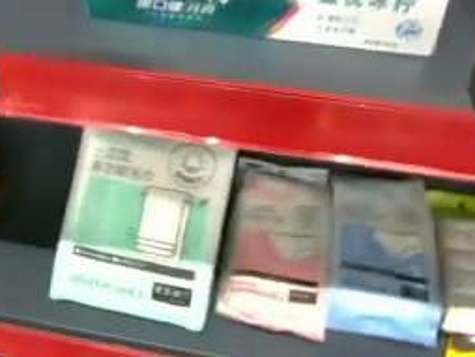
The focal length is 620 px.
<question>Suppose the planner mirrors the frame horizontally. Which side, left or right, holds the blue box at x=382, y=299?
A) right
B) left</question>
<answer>B)</answer>
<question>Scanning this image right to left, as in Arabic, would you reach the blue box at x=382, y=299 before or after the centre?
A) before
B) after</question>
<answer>A)</answer>
